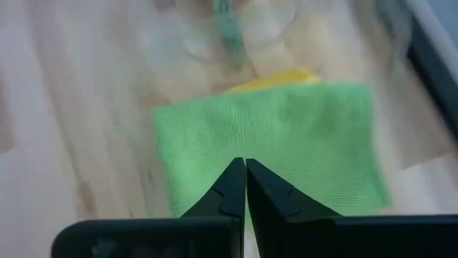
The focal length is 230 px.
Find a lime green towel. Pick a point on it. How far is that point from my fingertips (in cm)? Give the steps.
Where the fingertips would meet: at (250, 167), depth ≈ 10.9 cm
Lime green towel: at (298, 127), depth ≈ 17.1 cm
Ahead = object depth - fingertip depth = 17.1 - 10.9 = 6.2 cm
Right of the fingertips ≈ 4.1 cm
Down from the fingertips ≈ -1.9 cm
Distance = √(ahead² + right² + down²) = √(6.2² + 4.1² + (-1.9)²) = 7.7 cm
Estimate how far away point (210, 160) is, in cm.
17.0
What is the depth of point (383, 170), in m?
0.21
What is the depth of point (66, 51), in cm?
27.2
